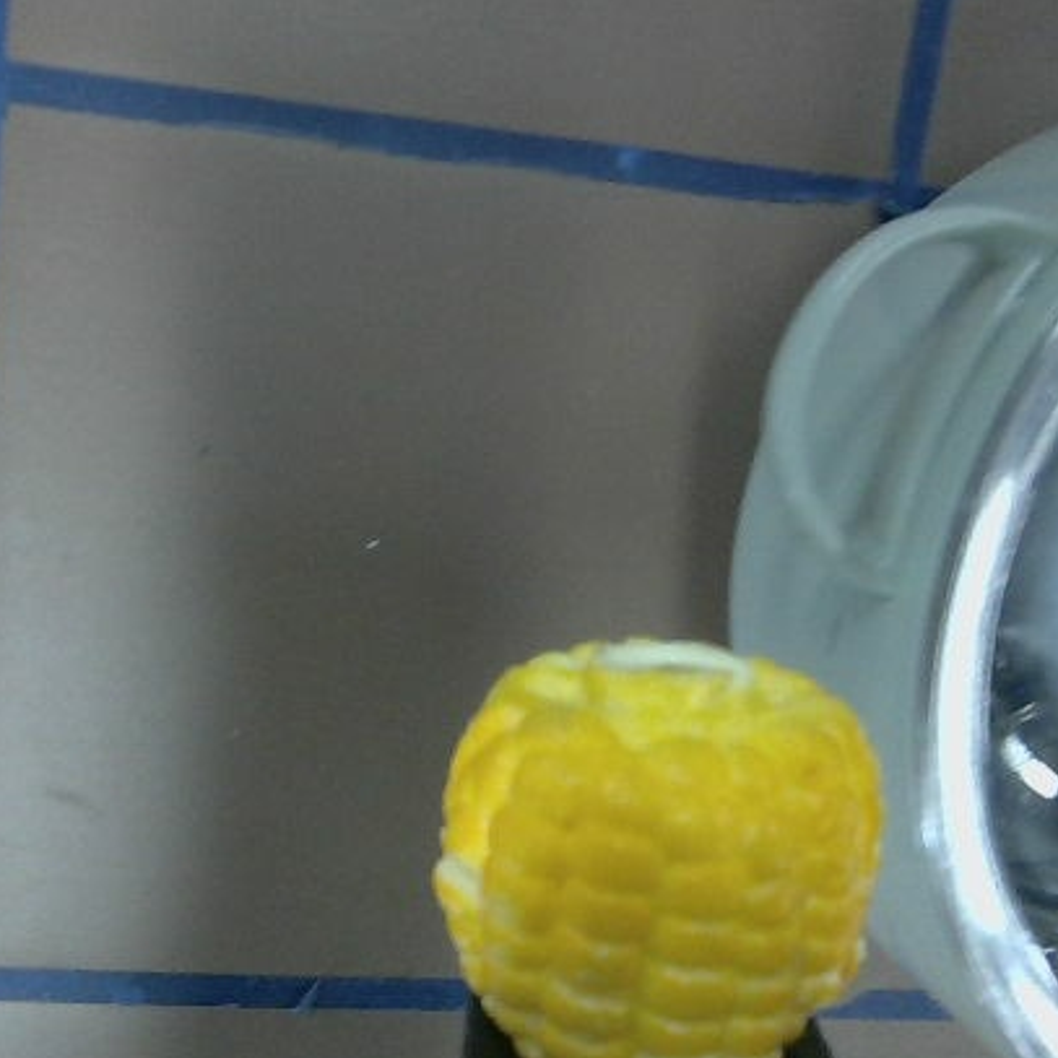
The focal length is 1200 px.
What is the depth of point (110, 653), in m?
0.332
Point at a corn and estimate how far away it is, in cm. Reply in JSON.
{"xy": [656, 874], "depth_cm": 12.0}
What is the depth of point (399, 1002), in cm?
35.8
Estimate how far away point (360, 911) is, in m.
0.352
